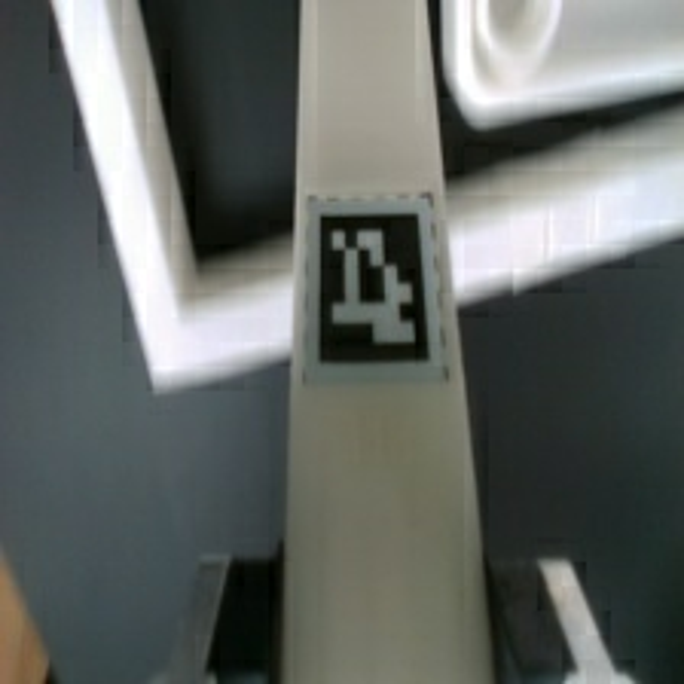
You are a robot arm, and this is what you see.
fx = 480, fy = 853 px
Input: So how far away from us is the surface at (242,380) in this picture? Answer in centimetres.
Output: 27.1 cm
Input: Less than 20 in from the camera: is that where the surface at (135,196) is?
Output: Yep
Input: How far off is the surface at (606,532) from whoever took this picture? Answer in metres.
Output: 0.304 m
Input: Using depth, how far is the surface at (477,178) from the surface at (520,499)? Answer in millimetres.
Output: 128 mm
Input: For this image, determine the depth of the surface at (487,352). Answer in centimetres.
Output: 26.6 cm
